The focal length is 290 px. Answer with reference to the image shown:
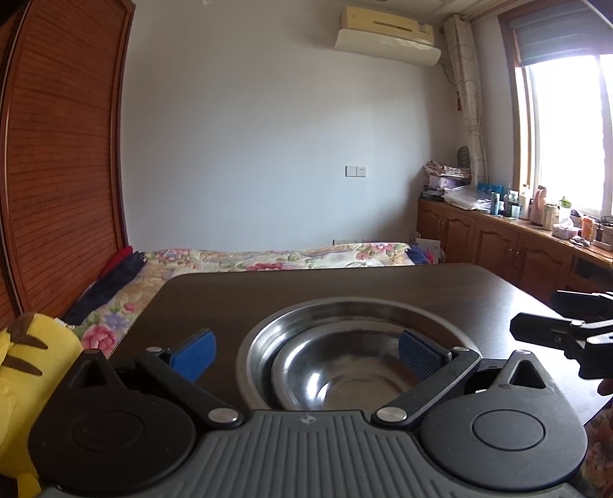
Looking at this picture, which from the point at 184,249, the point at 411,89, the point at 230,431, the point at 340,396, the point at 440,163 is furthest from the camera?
the point at 440,163

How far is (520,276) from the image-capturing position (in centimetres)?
121.7

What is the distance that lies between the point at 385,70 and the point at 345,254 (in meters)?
1.624

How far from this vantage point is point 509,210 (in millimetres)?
1474

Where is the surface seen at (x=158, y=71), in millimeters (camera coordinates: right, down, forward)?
(-1174, -1510, 1579)

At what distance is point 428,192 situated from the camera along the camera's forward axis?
2117mm

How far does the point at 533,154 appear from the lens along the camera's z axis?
1.402 metres

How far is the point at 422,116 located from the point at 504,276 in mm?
1476

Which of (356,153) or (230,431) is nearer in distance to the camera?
(230,431)

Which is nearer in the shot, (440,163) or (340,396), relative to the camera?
(340,396)

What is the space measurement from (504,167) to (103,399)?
2.251 metres

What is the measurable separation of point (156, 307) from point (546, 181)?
216.8 centimetres

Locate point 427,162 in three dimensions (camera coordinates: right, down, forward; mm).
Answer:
(973, -884, 2151)

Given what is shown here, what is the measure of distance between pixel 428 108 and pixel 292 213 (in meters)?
1.463

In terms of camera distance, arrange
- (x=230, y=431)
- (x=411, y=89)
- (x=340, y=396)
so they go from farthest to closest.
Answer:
(x=411, y=89)
(x=340, y=396)
(x=230, y=431)

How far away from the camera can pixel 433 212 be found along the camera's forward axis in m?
2.050

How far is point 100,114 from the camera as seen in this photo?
2.598ft

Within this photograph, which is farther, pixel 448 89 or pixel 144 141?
pixel 448 89

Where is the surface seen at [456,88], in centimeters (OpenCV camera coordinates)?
(128.9, -159.5, 194.1)

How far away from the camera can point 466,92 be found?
1654 millimetres

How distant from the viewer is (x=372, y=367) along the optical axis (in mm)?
220

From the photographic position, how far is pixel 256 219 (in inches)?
82.98

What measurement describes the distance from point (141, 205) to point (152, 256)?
98.2 centimetres
